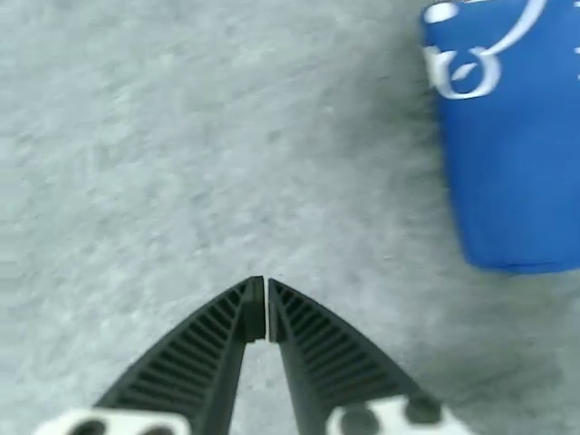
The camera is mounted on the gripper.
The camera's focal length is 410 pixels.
Question: depth of point (177,260)
I need it in inches.
Answer: 10.4 in

Question: What depth would a depth sensor at the camera report for point (511,288)? I need it in inches.
Answer: 9.5 in

Question: From where this photo was taken, how far away is point (517,101)? I need it in inches.
Answer: 8.2 in

Question: depth from camera for point (74,158)
I need it in inches.
Answer: 10.5 in

Question: Which of point (49,232) or point (554,251) is the shorter distance from the camera?
Answer: Point (554,251)

Question: What's the camera's distance to point (148,391)? I need it in inches.
Answer: 3.3 in

